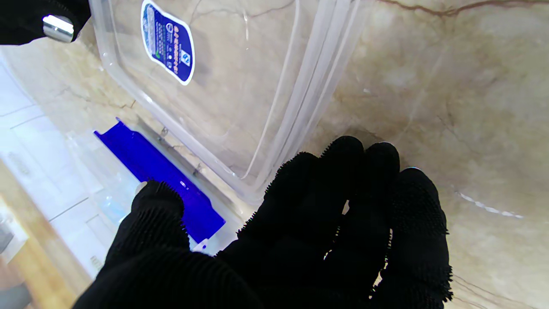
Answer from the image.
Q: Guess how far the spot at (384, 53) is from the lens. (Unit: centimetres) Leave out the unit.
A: 9.2
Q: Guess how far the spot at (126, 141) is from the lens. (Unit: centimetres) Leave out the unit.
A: 22.0
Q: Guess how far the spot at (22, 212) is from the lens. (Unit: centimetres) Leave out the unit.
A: 49.0
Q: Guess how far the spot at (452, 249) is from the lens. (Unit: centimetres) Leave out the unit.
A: 10.9
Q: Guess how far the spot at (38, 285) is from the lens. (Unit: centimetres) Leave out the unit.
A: 41.9
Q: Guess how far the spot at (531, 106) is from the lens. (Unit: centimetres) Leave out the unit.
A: 7.3
